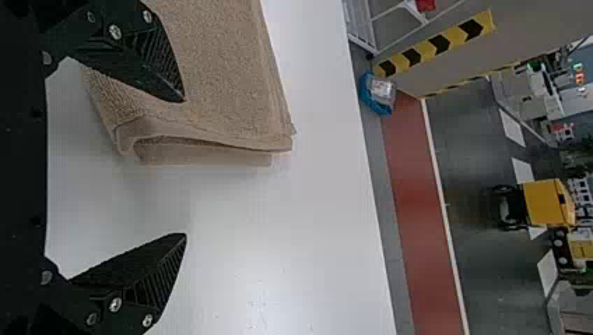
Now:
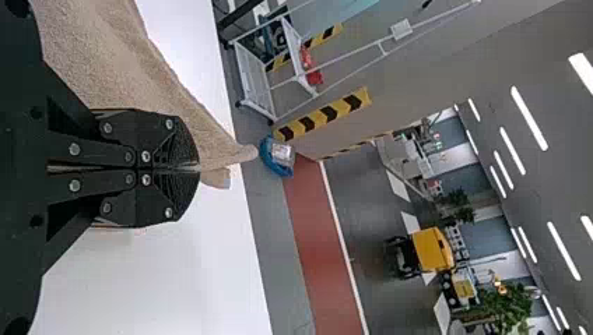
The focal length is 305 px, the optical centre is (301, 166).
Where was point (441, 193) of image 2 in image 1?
[570, 138]
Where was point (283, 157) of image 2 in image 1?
[382, 94]
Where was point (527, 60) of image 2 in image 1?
out of view
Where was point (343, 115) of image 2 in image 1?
[457, 45]
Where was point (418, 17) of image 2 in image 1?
out of view
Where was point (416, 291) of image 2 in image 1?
[518, 244]
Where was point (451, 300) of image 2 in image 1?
[561, 259]
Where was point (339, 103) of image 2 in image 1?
[453, 32]
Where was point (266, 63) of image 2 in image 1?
out of view
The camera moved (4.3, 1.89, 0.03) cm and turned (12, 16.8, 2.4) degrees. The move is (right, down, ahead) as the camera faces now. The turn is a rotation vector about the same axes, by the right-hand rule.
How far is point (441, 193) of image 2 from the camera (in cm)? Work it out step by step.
Match in image 1: (570, 138)
Lens distortion: small
Corrected for the turn = (570, 138) rotated by (-12, -16.8, -2.4) degrees = (441, 194)
Parallax in y = 194 - 193 = 1 px, too small to triangulate
Depth by eye ≈ 1376.1 cm
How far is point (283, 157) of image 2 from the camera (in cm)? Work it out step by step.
Match in image 1: (382, 94)
Lens distortion: small
Corrected for the turn = (382, 94) rotated by (-12, -16.8, -2.4) degrees = (288, 159)
Parallax in x = 288 - 283 = 5 px, too small to triangulate
Depth by eye ≈ 220.4 cm
